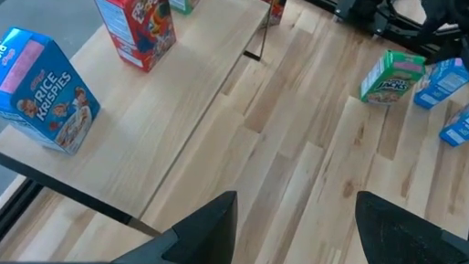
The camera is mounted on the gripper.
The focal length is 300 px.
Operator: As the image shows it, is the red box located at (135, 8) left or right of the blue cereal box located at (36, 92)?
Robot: right
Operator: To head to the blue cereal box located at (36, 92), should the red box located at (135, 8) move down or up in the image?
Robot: down
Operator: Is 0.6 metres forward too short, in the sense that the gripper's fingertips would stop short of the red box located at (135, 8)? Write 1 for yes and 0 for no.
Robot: 0
